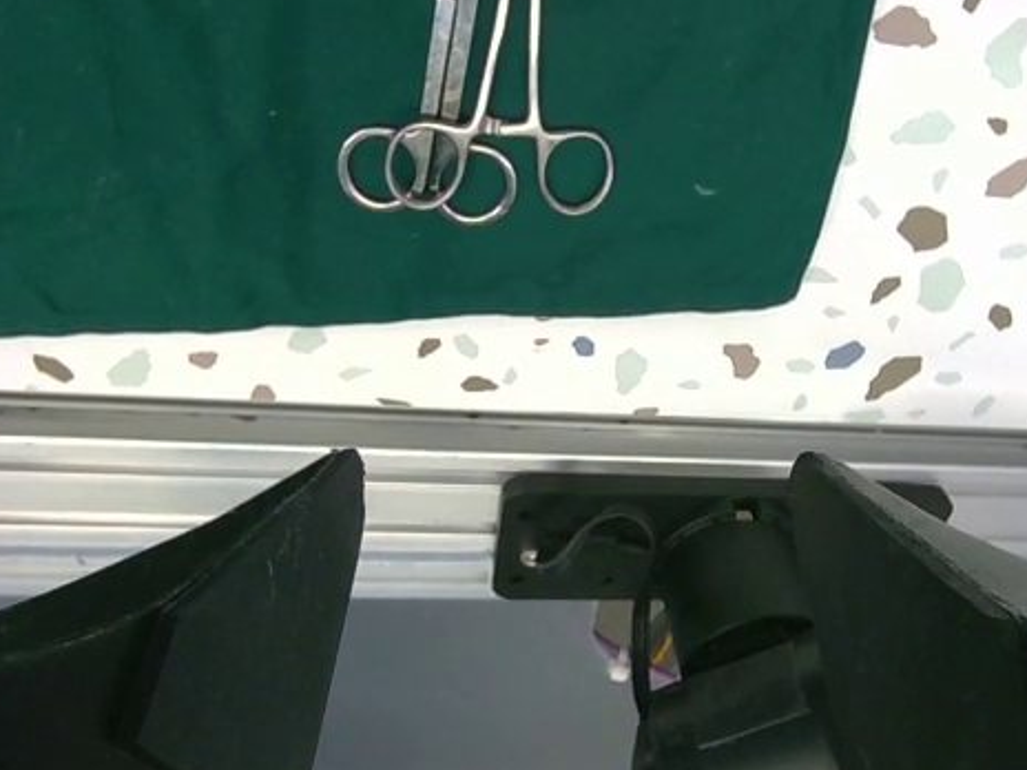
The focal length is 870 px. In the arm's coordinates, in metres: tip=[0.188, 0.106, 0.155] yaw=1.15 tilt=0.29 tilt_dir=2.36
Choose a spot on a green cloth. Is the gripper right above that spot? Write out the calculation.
Green cloth: pixel (147, 21)
Where the gripper would land: (530, 156)
Gap right in the picture ≈ -0.103 m
Gap up in the picture ≈ 0.044 m
Picture right, in the arm's axes = (cos(yaw), sin(yaw)) = (cos(1.15), sin(1.15)) = (0.408, 0.913)
Picture up, in the arm's axes = (-sin(yaw), cos(yaw)) = (-0.913, 0.408)
Move = gap right × picture right + gap up × picture up = -0.103 × (0.408, 0.913) + 0.044 × (-0.913, 0.408) = (-0.082, -0.076) m
Goal = tip + move = (0.188, 0.106) + (-0.082, -0.076) = (0.106, 0.030) m
Distance to move = √((-0.082)² + (-0.076)²) = 0.112 m
Lined up (within 0.02 m)? 0.112 ≥ 0.02, so no
